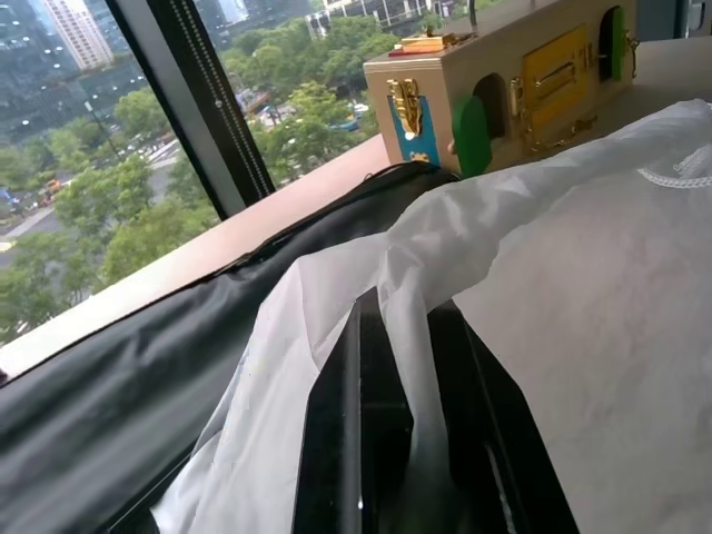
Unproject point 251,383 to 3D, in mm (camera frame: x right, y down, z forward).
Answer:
(-35, 38, 144)

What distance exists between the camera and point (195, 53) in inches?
29.53

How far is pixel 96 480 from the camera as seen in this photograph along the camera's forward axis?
0.688ft

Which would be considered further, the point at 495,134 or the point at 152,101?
the point at 152,101

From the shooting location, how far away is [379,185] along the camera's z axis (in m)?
0.37

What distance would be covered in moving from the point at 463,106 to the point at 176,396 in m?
0.29

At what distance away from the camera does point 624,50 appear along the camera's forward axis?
439 millimetres

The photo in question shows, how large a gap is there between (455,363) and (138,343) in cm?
25.9

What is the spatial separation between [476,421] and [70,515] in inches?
8.61

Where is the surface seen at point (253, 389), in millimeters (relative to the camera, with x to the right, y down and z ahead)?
(-34, 39, 142)

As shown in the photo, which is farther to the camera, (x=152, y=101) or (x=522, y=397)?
(x=152, y=101)

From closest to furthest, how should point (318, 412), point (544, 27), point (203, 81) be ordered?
point (318, 412)
point (544, 27)
point (203, 81)

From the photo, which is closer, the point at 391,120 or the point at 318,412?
the point at 318,412

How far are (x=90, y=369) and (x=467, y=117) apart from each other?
1.039 feet

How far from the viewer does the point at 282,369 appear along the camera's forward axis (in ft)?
0.46

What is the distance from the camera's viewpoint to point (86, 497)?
0.20m

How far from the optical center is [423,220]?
3.94 inches

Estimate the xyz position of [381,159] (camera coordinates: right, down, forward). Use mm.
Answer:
(25, -115, 465)

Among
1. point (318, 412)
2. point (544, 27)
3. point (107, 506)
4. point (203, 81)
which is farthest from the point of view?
point (203, 81)

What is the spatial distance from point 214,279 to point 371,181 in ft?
0.51

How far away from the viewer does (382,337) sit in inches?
2.76

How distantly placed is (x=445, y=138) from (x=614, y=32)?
0.22m

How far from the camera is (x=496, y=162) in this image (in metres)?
0.39
